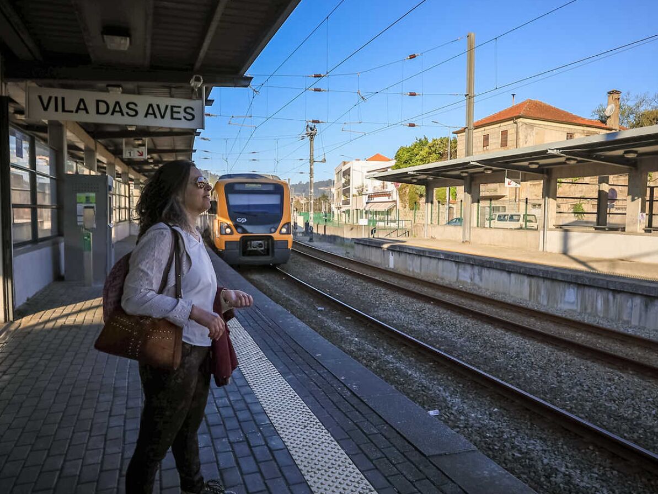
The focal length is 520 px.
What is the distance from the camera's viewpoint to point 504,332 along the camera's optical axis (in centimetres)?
867

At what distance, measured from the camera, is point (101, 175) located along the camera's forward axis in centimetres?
1210

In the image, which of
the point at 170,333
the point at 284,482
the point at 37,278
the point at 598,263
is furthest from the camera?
the point at 598,263

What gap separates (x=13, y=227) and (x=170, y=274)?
8201 mm

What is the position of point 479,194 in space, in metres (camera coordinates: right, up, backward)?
(8.03, 2.80, -26.95)

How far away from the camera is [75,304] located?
31.1ft

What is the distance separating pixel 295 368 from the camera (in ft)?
19.1

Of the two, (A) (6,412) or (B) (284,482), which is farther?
(A) (6,412)

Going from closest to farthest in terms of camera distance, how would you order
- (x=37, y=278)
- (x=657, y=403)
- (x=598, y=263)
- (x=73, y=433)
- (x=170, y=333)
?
(x=170, y=333), (x=73, y=433), (x=657, y=403), (x=37, y=278), (x=598, y=263)

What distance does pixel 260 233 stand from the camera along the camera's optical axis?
15683 mm

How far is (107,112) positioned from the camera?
8131mm

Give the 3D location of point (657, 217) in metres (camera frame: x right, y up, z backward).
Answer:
(15.14, 1.37, -22.74)

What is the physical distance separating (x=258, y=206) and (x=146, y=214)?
1316 centimetres

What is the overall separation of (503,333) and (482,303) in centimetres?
306

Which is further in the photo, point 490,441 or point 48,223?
point 48,223

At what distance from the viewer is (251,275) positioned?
16077mm

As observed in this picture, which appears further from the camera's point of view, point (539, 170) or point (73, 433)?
point (539, 170)

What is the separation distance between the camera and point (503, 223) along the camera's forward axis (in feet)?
89.9

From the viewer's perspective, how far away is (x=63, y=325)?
7.81 metres

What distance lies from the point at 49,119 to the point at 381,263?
15123 mm

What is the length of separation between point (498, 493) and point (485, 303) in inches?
346

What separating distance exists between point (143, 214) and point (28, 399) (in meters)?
3.23

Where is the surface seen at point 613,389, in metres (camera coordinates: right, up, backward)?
(3.35, -1.68, -5.82)
